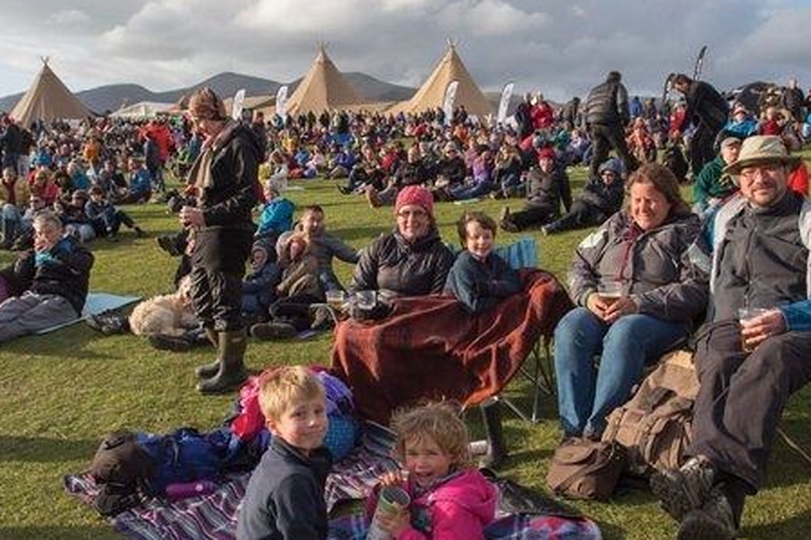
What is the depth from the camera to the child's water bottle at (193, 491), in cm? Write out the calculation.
Edges: (164, 493), (216, 487)
Real size parallel to the image plane ≈ 31.3 cm
Apparent size = √((216 − 164)² + (493 − 487)²) = 52 px
Focal length ≈ 770 px
Distance from the camera = focal length × real size ÷ apparent size = 770 × 31.3 ÷ 52 = 463.5 cm
